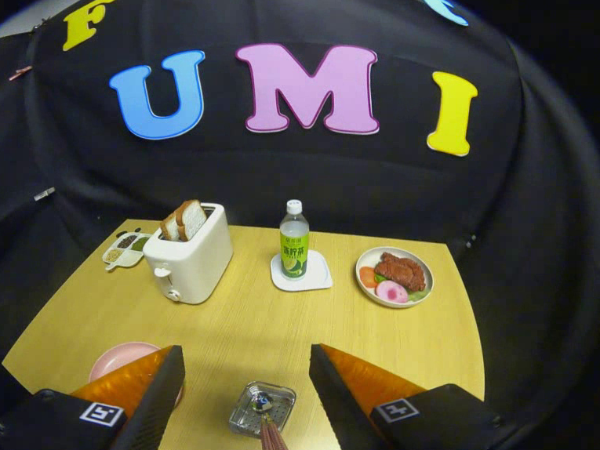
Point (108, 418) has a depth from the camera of 4 centimeters.
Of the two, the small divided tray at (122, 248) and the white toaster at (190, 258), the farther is the small divided tray.
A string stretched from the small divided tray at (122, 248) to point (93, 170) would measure 38 centimeters.
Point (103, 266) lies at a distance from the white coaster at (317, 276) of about 63 centimeters.
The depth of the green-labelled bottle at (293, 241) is 50 centimeters.
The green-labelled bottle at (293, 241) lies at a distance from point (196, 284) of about 22 centimeters.
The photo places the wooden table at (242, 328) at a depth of 45 centimeters.
